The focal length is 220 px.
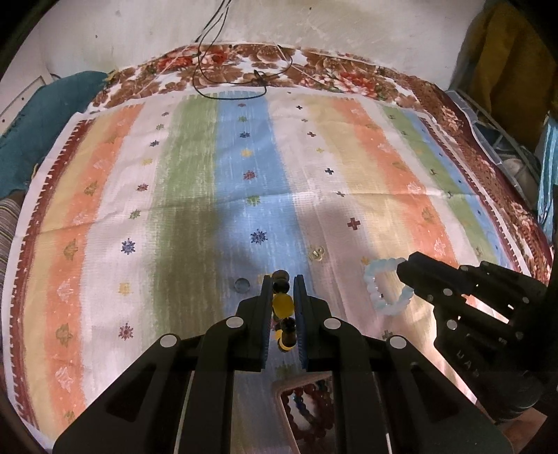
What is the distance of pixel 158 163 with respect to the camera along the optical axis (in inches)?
12.90

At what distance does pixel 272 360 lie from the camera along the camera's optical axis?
206mm

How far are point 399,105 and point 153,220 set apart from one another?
87.3 cm

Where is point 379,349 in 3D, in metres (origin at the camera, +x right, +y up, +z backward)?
(0.036, -0.044, -0.064)

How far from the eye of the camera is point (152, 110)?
412mm

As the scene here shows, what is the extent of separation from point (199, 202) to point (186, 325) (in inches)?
6.95

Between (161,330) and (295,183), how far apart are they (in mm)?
286

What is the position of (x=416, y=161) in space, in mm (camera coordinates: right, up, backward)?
(349, 179, -458)

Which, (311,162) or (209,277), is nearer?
(209,277)

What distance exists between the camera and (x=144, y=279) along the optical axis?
0.739ft

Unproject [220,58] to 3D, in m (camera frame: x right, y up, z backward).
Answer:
(-0.229, 0.630, -0.574)

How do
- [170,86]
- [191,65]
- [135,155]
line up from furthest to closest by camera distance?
[191,65], [170,86], [135,155]

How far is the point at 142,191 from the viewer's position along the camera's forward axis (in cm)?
29.3

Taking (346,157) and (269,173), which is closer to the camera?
(269,173)

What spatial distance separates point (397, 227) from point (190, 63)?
82.1 cm

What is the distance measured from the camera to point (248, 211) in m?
0.303

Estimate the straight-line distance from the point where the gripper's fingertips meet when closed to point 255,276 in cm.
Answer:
13.3

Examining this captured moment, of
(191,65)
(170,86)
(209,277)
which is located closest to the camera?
(209,277)

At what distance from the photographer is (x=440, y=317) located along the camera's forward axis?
9.0 centimetres

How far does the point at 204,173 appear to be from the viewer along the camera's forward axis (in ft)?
1.078

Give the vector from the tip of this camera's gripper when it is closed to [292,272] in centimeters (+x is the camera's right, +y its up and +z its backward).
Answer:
(1.3, -1.8, -13.6)

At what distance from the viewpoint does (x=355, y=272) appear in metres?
0.276

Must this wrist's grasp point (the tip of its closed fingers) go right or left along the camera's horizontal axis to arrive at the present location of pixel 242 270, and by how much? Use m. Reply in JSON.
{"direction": "left", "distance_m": 0.049}

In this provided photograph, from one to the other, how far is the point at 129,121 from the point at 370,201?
1.914 feet

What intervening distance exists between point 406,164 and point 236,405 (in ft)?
1.832

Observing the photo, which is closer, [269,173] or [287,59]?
[269,173]

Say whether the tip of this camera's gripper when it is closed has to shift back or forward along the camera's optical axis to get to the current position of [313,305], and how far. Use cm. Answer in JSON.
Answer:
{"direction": "back", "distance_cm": 4.0}
